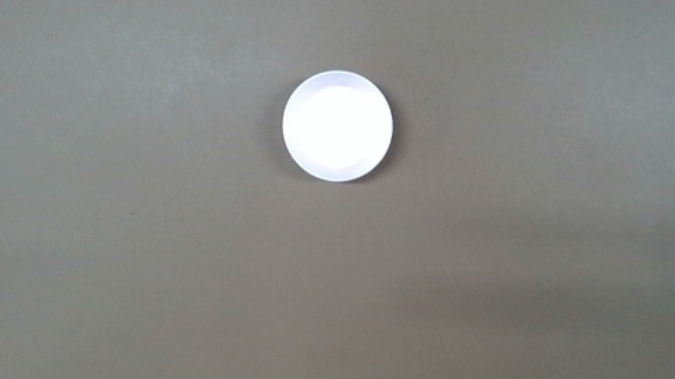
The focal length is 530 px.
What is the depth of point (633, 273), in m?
0.652
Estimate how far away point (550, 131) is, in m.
0.628
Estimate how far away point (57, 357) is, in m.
0.663
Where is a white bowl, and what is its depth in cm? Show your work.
Location: (337, 124)
Endpoints: (298, 86), (376, 164)
Span in pixels = sqrt((376 - 298)^2 + (164 - 86)^2) = 110 px
Real span: about 12.4 cm
Distance = focal length * real span / span in pixels = 530 * 12.4 / 110 = 59.7 cm
